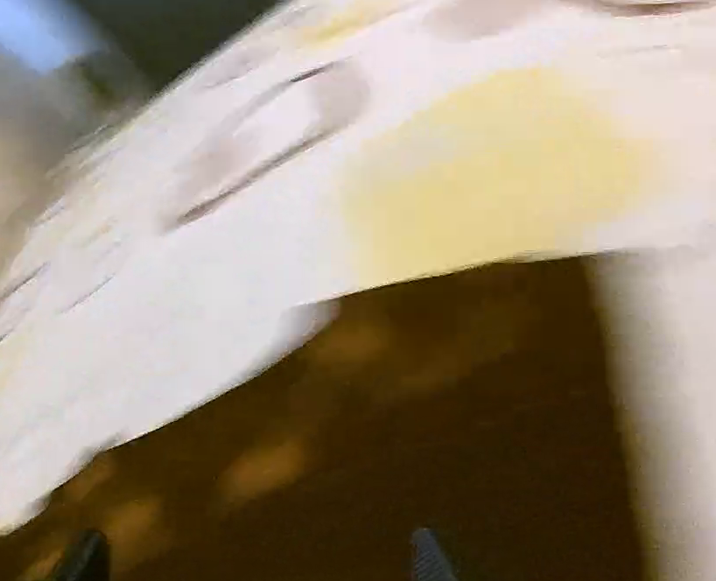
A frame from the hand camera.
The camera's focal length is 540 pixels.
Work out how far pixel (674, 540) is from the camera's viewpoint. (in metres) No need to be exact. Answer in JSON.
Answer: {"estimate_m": 0.13}
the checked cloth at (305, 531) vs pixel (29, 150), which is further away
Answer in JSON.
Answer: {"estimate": "pixel (29, 150)"}
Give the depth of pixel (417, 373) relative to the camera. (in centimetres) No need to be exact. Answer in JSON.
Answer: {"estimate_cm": 23}
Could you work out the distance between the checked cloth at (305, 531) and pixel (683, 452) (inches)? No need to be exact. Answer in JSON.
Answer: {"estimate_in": 6}
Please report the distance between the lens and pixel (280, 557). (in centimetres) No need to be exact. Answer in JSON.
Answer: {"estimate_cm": 20}
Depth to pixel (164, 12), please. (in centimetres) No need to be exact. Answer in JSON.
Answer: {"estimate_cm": 246}
